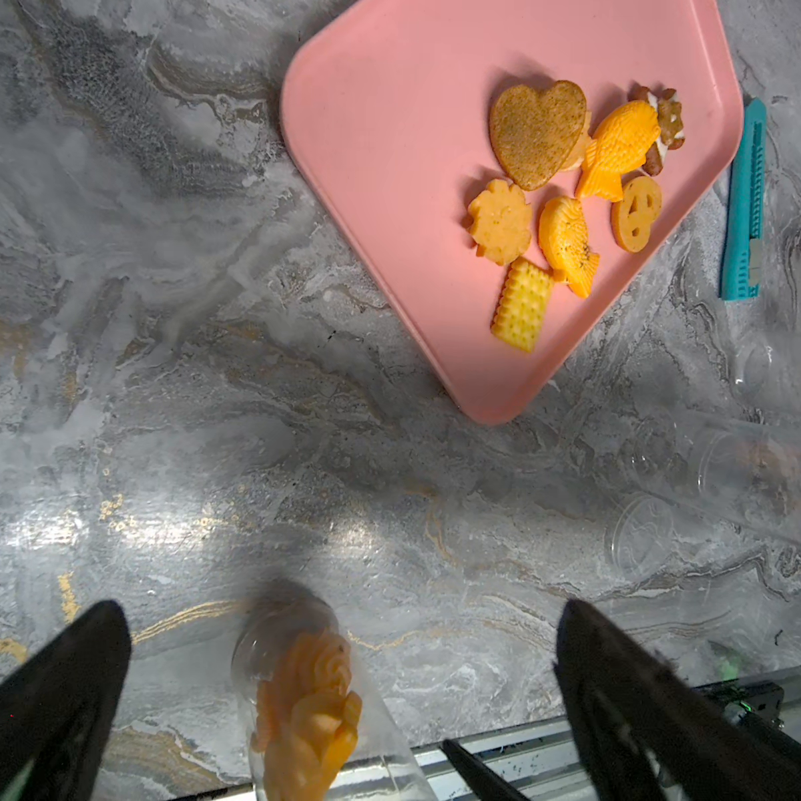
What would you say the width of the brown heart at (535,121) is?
The breadth of the brown heart at (535,121) is about 48mm.
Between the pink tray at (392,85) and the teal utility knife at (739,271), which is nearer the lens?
Comparing the teal utility knife at (739,271) and the pink tray at (392,85), the smaller distance from the camera belongs to the pink tray.
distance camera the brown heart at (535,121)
The brown heart at (535,121) is at a depth of 244mm.
